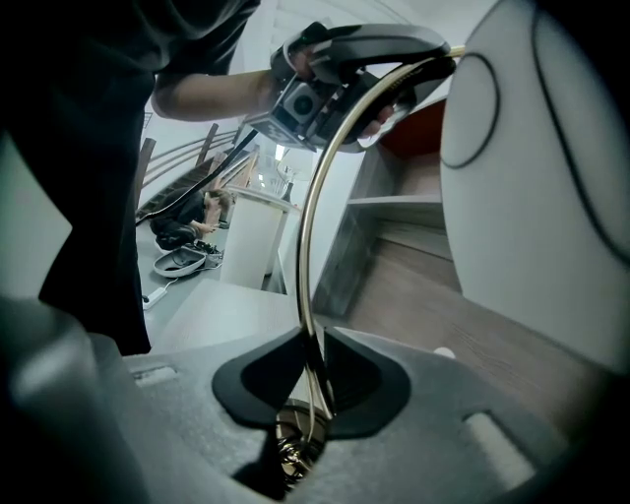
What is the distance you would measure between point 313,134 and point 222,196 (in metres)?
1.59

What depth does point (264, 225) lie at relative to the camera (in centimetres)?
84.7

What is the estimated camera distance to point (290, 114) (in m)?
0.10

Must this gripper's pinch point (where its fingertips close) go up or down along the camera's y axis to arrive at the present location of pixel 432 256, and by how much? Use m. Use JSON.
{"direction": "up", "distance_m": 0.043}

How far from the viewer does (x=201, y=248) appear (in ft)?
4.12

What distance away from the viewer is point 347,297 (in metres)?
0.48

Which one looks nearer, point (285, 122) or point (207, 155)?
point (285, 122)

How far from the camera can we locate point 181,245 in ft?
3.71

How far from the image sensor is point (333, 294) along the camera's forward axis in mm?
461

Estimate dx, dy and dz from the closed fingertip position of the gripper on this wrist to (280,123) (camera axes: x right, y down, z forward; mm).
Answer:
(-25, -168, 0)

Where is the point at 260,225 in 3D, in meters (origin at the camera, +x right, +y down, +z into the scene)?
(-0.326, -0.153, 0.835)

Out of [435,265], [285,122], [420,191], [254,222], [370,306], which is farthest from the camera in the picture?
[254,222]

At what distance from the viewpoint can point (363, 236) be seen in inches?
16.87

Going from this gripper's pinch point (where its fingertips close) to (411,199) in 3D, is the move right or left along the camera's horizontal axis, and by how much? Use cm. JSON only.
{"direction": "right", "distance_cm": 15.9}

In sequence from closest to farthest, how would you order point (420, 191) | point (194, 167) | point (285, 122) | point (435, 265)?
point (285, 122) < point (435, 265) < point (420, 191) < point (194, 167)

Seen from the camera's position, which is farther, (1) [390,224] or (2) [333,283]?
(2) [333,283]

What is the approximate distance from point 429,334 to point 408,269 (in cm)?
15.1

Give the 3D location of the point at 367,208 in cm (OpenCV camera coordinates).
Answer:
(13.0, -11.0, 35.5)

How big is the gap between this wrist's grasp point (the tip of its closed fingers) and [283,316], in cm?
29.1

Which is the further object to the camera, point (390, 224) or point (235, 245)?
point (235, 245)

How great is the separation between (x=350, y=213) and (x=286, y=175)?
719mm

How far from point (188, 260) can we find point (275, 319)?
4.209 feet

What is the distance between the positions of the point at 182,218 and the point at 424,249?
167.2 cm

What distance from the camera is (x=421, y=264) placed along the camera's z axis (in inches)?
11.32

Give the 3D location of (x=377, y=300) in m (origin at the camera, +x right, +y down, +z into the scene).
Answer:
(0.167, 0.133, 0.376)

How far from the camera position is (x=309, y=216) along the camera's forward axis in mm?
101

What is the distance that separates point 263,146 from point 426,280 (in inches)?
191.33
